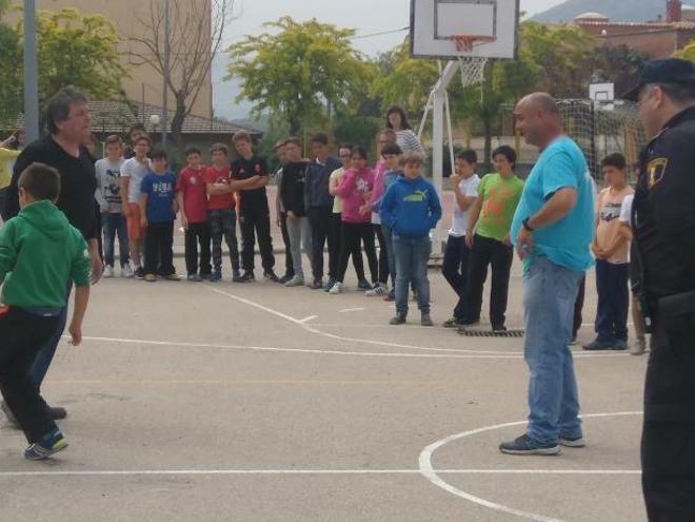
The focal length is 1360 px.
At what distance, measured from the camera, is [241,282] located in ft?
59.3

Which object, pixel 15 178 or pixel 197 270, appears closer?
pixel 15 178

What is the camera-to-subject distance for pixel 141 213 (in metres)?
17.8

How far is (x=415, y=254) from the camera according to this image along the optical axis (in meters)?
13.8

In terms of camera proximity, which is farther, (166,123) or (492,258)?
(166,123)

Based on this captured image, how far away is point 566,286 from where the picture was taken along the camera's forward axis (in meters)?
7.82

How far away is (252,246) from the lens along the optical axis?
59.3 ft

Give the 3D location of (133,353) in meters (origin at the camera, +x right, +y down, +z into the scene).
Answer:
(-1.85, 0.80, 11.69)

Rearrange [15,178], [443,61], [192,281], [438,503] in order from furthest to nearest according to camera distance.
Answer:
[443,61] → [192,281] → [15,178] → [438,503]

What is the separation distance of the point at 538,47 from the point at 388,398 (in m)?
54.0

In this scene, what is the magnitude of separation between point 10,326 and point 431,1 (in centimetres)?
1319

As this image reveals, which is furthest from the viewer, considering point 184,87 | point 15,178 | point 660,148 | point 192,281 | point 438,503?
point 184,87

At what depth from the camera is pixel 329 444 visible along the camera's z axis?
8132 millimetres

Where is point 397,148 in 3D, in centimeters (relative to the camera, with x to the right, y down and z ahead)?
(55, -125, 1503)

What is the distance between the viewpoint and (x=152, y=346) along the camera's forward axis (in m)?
12.1

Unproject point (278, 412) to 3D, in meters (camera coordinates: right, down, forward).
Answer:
(-0.46, 1.02, 9.10)

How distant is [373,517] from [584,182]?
2491 millimetres

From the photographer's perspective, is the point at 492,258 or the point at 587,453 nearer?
the point at 587,453

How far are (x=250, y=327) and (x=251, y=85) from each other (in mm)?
48622

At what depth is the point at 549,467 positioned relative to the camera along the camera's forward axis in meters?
7.62

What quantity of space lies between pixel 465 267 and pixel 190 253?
16.7 feet

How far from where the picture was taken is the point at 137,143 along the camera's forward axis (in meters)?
18.0

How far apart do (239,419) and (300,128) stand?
51952 mm
